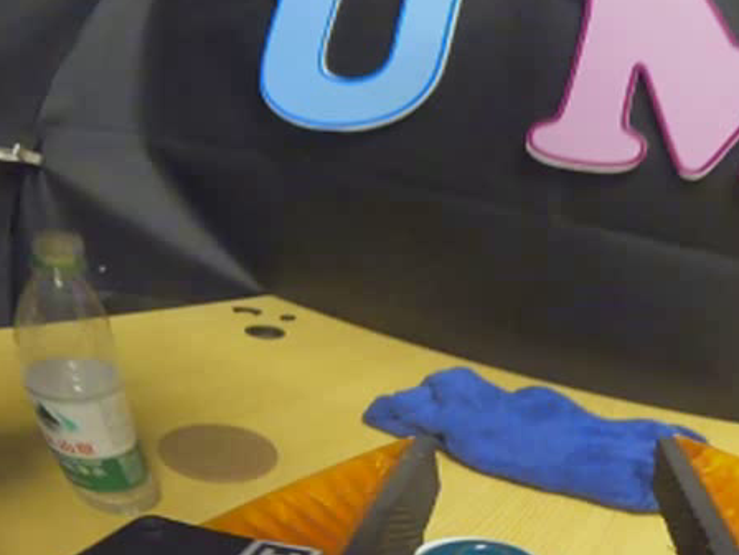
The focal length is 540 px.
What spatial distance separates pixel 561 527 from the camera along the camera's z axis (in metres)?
0.345

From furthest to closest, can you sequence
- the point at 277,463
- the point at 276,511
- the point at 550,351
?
1. the point at 550,351
2. the point at 277,463
3. the point at 276,511

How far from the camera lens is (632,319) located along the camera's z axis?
0.525 meters

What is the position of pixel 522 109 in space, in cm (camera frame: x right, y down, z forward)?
(15.8, -20.8, 52.8)

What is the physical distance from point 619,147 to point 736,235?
0.160 m

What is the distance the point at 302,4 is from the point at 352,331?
21.18 inches

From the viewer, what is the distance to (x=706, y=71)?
15.70 inches

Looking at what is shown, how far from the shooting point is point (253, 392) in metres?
0.560

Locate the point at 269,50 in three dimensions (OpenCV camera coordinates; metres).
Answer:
(-0.171, -0.364, 0.706)

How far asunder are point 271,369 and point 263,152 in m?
0.353

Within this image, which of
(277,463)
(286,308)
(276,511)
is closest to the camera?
(276,511)

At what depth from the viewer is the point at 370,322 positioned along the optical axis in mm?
764

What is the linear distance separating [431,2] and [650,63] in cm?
28.4

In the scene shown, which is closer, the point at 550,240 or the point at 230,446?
the point at 230,446

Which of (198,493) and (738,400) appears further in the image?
(738,400)

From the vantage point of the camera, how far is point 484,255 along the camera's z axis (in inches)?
24.05

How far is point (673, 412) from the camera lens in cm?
53.3

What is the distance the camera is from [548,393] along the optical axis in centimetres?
53.9

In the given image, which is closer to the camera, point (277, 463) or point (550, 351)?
point (277, 463)

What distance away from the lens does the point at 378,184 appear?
2.181ft

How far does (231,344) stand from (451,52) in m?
0.499

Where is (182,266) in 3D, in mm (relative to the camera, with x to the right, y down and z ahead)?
(-353, -18, 936)

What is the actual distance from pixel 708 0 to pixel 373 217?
0.499m
